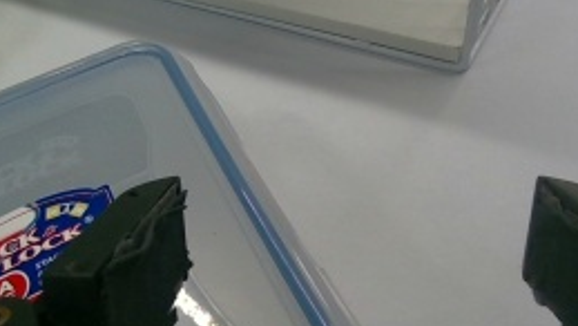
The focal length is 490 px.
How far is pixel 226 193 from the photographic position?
0.228 meters

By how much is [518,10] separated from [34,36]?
1.035 ft

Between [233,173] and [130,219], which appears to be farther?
[233,173]

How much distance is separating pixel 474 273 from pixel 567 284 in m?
0.108

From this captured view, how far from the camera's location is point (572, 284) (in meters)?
0.079

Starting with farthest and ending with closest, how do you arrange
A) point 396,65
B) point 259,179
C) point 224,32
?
1. point 224,32
2. point 396,65
3. point 259,179

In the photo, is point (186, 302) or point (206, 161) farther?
point (206, 161)

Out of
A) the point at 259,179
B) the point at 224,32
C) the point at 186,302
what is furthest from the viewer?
the point at 224,32

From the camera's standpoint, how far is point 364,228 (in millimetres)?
204

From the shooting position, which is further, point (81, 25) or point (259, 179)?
point (81, 25)

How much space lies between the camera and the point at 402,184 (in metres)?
0.216

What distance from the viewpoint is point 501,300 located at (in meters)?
0.175

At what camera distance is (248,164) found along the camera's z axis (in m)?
0.238

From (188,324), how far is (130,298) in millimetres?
122

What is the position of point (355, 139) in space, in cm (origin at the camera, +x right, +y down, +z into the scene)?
(3.3, -1.1, 23.7)

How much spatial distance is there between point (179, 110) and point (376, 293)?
148 mm

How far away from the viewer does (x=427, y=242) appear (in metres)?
0.196

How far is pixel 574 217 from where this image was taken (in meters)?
0.080

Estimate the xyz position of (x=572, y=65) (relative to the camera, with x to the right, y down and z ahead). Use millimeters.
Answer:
(149, -51, 249)

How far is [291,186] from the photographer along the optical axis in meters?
0.225

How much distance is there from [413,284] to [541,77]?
138 millimetres

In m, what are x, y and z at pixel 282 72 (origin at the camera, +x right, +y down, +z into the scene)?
(-0.003, -0.051, 0.278)

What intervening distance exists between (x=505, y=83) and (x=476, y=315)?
0.425ft
